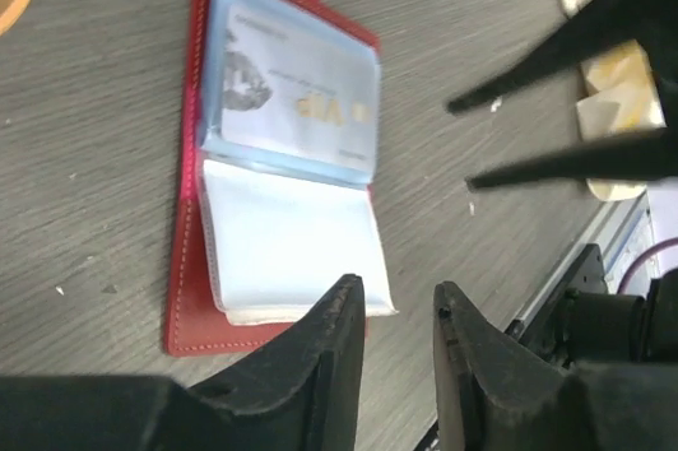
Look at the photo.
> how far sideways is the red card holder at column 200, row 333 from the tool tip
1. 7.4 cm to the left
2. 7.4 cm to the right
1
